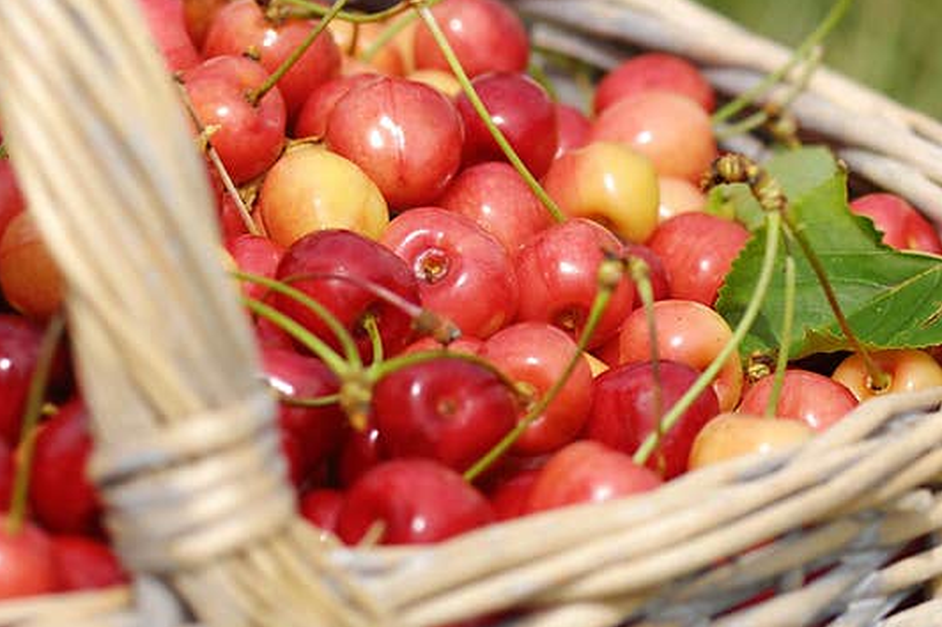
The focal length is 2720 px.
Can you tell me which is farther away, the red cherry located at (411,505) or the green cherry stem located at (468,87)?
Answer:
the green cherry stem
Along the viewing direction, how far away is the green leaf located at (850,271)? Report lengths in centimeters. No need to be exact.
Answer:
roughly 42 centimeters
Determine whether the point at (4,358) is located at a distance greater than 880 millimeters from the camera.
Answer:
no
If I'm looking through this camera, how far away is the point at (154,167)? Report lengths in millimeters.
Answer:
roughly 310 millimeters
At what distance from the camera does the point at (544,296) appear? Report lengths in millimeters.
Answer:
roughly 415 millimeters
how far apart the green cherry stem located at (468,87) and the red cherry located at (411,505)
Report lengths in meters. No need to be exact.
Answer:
roughly 0.10 meters
